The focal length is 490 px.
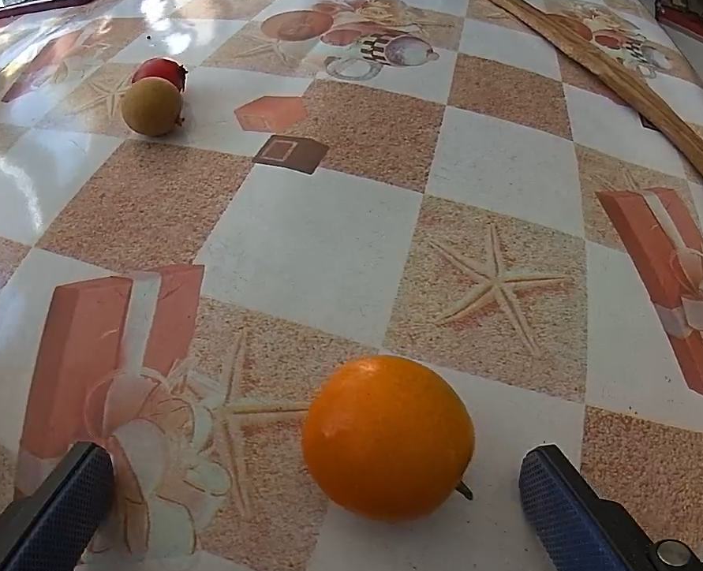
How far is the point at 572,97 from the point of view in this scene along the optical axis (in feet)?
0.754

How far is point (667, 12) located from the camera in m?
1.317

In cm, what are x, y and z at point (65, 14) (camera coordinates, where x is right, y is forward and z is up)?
(-22.7, 30.2, 22.7)

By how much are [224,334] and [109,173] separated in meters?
0.094

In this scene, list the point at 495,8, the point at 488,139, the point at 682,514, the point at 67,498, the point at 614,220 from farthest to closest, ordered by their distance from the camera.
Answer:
the point at 495,8 > the point at 488,139 > the point at 614,220 > the point at 682,514 > the point at 67,498

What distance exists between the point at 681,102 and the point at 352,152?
0.749ft

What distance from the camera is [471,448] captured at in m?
0.096

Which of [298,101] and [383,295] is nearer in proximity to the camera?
[383,295]

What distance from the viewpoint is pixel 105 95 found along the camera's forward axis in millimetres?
210

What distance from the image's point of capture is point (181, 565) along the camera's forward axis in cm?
9.3

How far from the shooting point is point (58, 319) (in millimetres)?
131

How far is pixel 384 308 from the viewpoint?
0.459 feet

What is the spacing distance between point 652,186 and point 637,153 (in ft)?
0.082

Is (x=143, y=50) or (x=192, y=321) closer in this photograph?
(x=192, y=321)

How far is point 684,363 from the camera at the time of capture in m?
0.133

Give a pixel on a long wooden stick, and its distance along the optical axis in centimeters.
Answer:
(647, 109), 21.6 centimeters

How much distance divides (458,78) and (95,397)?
215 mm

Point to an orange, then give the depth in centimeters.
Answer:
(387, 435), 9.0 centimeters

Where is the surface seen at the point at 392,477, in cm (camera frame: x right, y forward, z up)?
(0.8, 8.8, -3.7)
